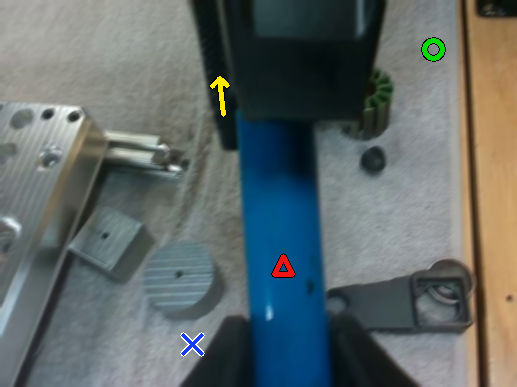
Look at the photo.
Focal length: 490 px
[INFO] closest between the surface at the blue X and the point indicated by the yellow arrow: the point indicated by the yellow arrow
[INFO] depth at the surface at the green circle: 16 in
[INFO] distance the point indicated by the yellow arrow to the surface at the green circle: 13 in
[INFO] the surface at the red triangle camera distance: 3 in
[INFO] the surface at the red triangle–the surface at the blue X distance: 11 in
